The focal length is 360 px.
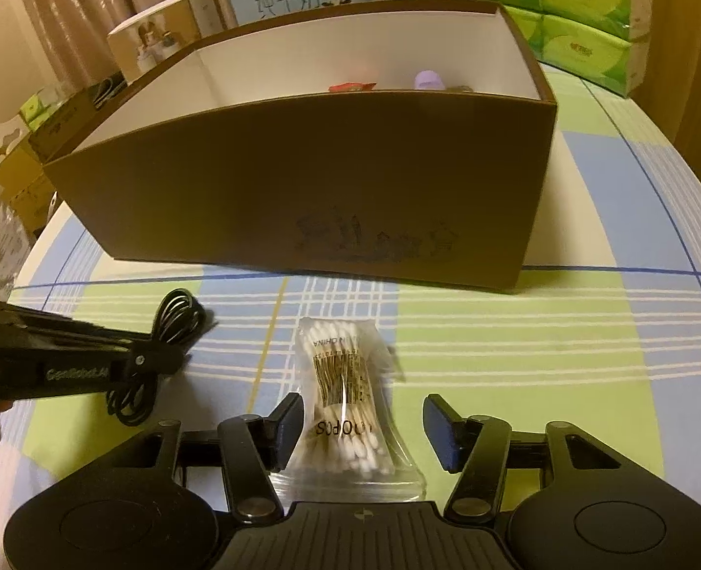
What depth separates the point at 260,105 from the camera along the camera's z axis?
138 mm

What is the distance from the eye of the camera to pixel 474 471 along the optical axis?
6.6cm

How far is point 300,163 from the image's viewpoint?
161 millimetres

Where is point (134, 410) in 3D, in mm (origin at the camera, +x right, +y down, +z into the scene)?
(-137, 76, 190)

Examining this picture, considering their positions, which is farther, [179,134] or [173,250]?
[173,250]

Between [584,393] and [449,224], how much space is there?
0.112 meters

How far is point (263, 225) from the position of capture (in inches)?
8.06

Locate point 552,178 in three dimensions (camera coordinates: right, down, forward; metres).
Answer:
(0.159, -0.087, 0.250)

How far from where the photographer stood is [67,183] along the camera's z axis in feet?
0.690

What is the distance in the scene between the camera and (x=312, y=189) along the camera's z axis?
6.78 inches

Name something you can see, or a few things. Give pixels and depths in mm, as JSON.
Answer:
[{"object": "cotton swab bag", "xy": [345, 392], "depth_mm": 133}]

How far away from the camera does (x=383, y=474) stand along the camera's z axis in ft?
0.405

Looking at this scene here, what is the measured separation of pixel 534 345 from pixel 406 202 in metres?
0.102

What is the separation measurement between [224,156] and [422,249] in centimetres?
11.2

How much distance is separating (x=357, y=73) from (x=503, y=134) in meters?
0.279

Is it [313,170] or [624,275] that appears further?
[624,275]

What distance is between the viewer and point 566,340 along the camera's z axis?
17.3 cm
